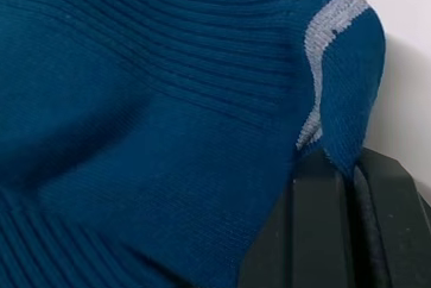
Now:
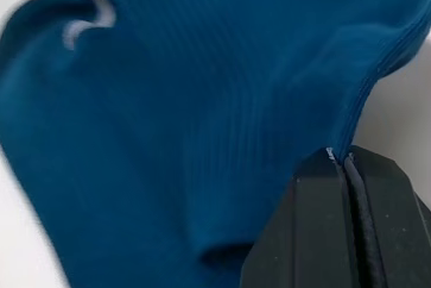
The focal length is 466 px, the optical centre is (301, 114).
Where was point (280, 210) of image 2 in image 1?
on the gripper
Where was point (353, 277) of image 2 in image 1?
on the gripper
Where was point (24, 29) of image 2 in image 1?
out of view
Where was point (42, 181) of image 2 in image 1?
out of view
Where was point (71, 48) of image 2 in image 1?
out of view
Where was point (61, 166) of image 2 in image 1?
out of view
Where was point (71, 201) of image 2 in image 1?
out of view
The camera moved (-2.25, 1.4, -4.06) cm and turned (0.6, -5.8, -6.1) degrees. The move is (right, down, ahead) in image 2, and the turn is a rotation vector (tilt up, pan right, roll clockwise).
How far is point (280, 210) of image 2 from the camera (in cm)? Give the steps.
Match in image 1: it moves with the camera, so can't triangulate
Depth by eye ≈ 7.0 cm
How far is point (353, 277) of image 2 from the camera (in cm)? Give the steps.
Match in image 1: it moves with the camera, so can't triangulate
Depth by eye ≈ 6.0 cm
